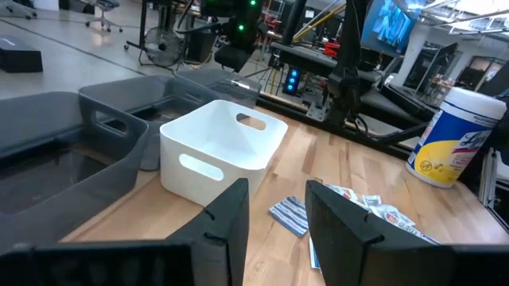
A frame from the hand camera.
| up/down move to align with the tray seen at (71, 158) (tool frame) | Down: 8.7 centimeters |
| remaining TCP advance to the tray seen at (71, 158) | 24.2 centimeters |
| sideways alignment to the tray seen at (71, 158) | Left: 27.7 centimeters |
